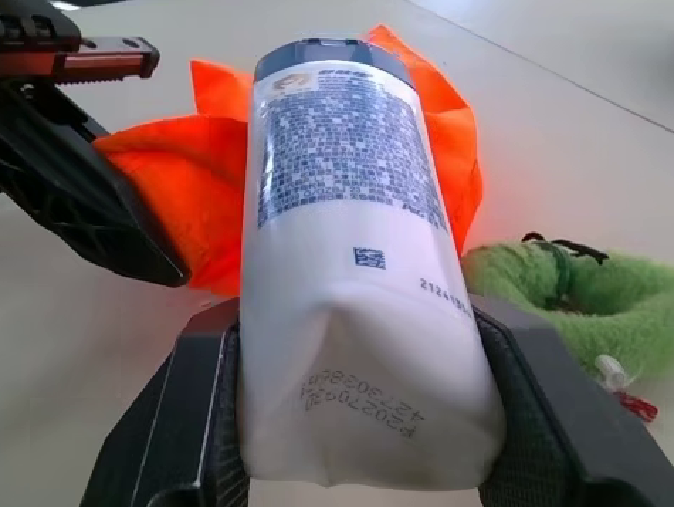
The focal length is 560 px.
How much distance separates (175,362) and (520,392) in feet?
0.144

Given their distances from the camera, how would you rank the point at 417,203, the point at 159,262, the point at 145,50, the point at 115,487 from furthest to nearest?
the point at 145,50, the point at 159,262, the point at 417,203, the point at 115,487

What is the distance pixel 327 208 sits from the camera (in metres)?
0.086

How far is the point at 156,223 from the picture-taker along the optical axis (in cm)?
14.5

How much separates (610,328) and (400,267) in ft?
0.345

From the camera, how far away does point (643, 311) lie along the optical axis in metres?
0.160

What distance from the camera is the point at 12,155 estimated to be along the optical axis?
0.142 metres

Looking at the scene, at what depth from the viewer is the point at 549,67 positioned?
0.371 metres

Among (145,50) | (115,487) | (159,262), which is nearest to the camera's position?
(115,487)

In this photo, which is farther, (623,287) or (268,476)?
(623,287)

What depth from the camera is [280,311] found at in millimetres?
73

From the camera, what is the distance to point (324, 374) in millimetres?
69

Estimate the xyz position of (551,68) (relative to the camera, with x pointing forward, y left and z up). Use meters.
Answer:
(0.368, -0.134, 0.116)

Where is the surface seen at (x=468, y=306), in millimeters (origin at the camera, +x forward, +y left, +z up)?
(84, -19, -8)

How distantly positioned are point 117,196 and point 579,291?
0.140m

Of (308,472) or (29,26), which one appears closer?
(308,472)

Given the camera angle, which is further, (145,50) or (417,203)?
(145,50)

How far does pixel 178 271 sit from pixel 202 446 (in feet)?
0.296

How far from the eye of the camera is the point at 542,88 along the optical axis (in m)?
0.344

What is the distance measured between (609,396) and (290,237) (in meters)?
0.046

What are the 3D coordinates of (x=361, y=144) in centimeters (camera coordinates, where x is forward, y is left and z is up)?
(10.4, -0.4, 2.0)

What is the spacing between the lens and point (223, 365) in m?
0.074

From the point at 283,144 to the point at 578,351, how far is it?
0.328ft
